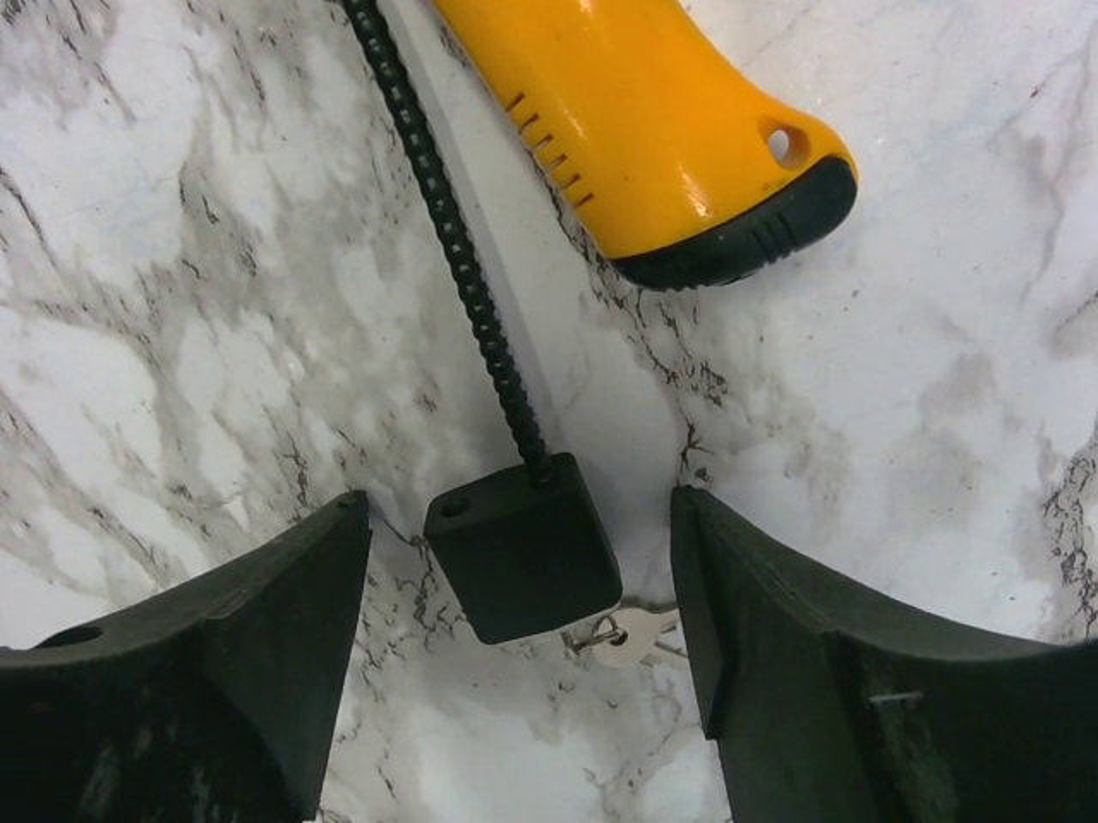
**2 centimetres wide hole, the padlock at (524, 552) pass or not
True or false?**
false

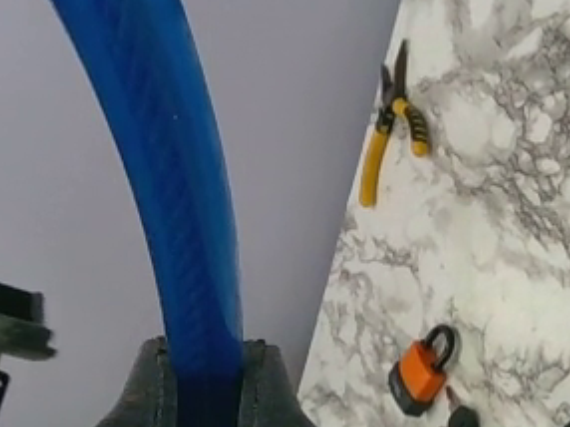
**7 centimetres wide hole, the orange padlock at (417, 378) pass or not
True or false?**
true

